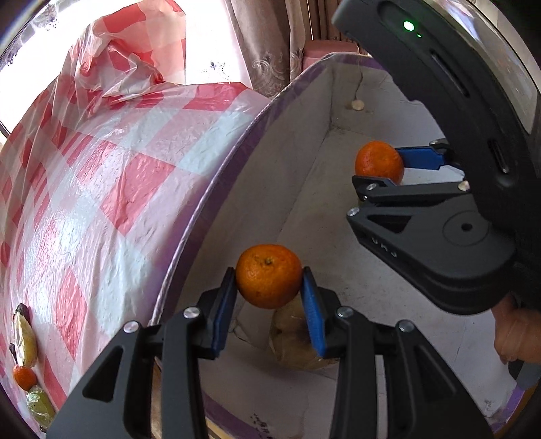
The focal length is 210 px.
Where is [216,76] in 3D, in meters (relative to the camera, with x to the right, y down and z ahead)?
(-0.254, -0.699, 0.791)

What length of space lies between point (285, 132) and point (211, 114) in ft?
0.195

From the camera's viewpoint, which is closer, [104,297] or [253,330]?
[104,297]

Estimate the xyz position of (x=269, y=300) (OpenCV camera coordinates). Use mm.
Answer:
(0, 39, 99)

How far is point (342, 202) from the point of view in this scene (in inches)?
8.29

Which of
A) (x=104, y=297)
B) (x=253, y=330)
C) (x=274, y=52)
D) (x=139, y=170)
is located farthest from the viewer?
(x=274, y=52)

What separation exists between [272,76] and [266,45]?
0.175 metres

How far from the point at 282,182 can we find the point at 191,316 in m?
0.133

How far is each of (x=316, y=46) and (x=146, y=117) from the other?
3.160 feet

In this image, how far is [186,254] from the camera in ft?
0.304

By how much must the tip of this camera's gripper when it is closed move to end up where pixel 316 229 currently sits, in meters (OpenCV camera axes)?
(0.047, -0.028, 0.072)

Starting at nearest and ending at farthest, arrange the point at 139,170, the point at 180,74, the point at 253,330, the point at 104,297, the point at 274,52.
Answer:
the point at 104,297, the point at 139,170, the point at 253,330, the point at 180,74, the point at 274,52

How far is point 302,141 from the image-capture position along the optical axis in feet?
0.625

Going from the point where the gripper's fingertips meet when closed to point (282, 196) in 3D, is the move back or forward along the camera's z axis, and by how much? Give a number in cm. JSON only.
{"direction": "forward", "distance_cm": 5.6}

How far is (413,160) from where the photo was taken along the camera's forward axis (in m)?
0.138

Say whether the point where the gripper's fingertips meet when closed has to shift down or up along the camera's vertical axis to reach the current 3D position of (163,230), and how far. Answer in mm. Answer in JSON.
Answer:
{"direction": "up", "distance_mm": 31}

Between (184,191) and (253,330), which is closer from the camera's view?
(184,191)

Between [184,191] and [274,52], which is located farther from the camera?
[274,52]

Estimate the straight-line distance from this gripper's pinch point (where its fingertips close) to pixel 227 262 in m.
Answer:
0.028

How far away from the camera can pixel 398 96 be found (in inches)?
6.97

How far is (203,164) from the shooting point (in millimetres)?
115

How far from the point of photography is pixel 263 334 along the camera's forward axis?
0.165m

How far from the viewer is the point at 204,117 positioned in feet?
0.459

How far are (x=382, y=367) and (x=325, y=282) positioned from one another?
10.0 cm

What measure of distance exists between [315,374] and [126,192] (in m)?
0.207

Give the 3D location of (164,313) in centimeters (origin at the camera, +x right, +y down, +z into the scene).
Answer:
(-4.8, 4.2, 8.0)

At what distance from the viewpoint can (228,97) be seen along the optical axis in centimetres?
14.3
